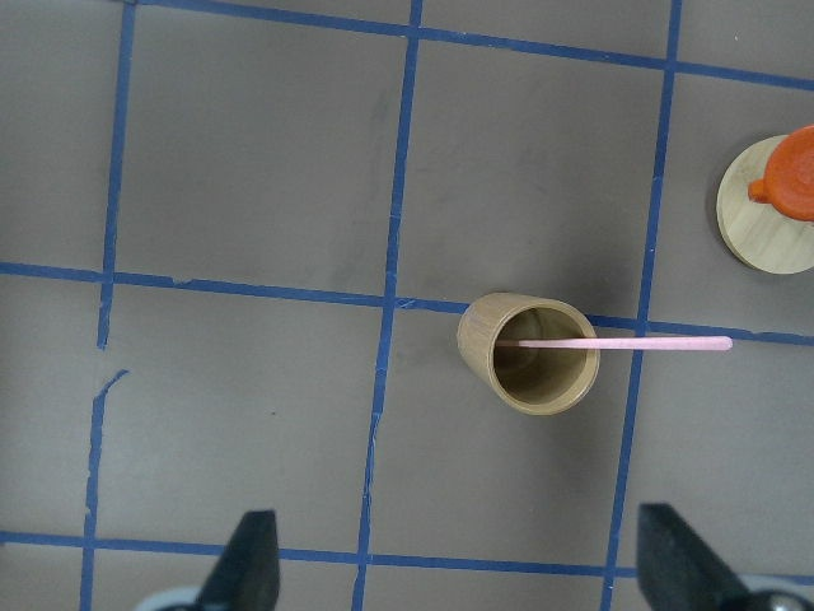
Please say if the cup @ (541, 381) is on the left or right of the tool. right
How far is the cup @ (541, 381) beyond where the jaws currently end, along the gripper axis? 31.5cm
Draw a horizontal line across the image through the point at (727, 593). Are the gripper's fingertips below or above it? above
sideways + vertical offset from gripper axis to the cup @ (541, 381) right 9.3cm / down 3.2cm
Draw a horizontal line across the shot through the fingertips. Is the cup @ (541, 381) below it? no
